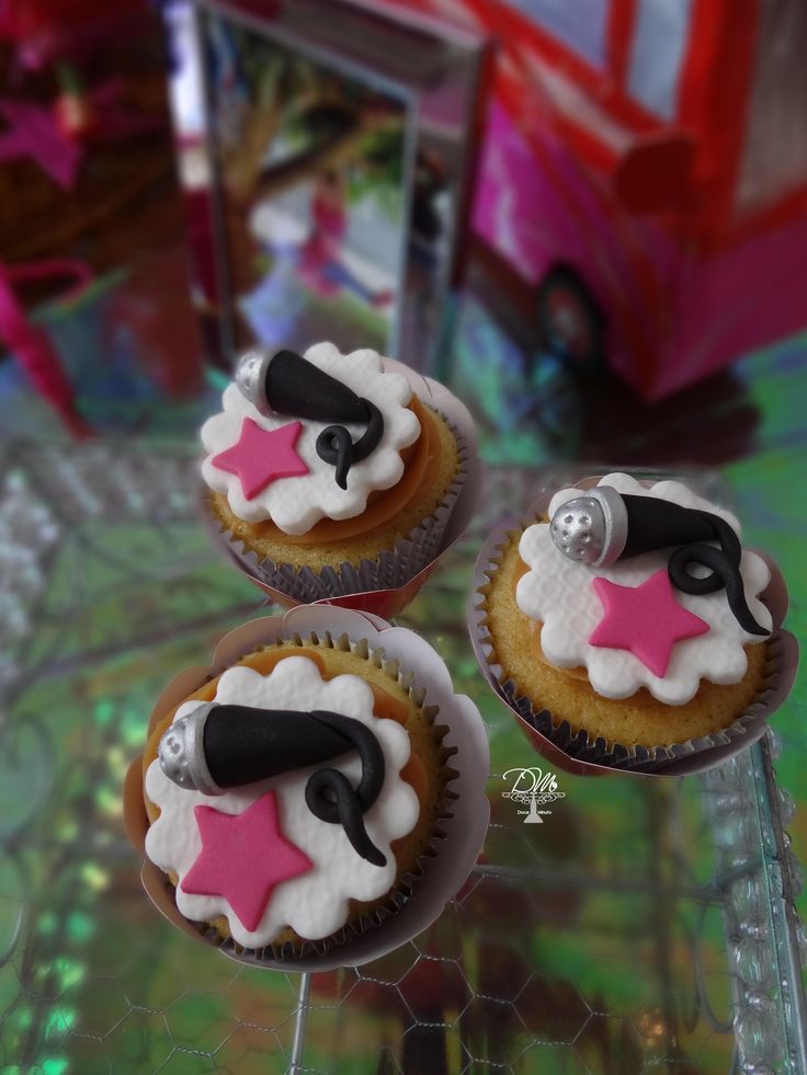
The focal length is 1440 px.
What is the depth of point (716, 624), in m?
0.307
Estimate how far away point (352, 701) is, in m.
0.295
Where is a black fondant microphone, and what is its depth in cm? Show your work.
Location: (277, 752)
Endpoints: (168, 730), (381, 785)
Size in pixels = sqrt((381 - 168)^2 + (785 - 730)^2) = 220 px
Physical size ≈ 4.3 cm
Depth = focal length * physical size / size in pixels = 1440 * 4.3 / 220 = 28.1 cm
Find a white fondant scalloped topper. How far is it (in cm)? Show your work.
Location: (294, 816)
Endpoints: (241, 944), (342, 676)
Size in pixels = sqrt((342 - 241)^2 + (944 - 676)^2) = 286 px
Physical size ≈ 5.7 cm
Depth = focal length * physical size / size in pixels = 1440 * 5.7 / 286 = 28.7 cm
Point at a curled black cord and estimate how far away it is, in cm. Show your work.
Location: (341, 791)
Endpoints: (343, 716), (357, 854)
Size in pixels = sqrt((357 - 343)^2 + (854 - 716)^2) = 139 px
Physical size ≈ 2.7 cm
Depth = focal length * physical size / size in pixels = 1440 * 2.7 / 139 = 28.0 cm
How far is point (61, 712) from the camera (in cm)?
44.1
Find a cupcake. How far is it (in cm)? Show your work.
Location: (296, 795)
Endpoints: (204, 933), (395, 661)
Size in pixels = sqrt((395 - 204)^2 + (933 - 661)^2) = 332 px
Physical size ≈ 6.6 cm
Depth = focal length * physical size / size in pixels = 1440 * 6.6 / 332 = 28.6 cm
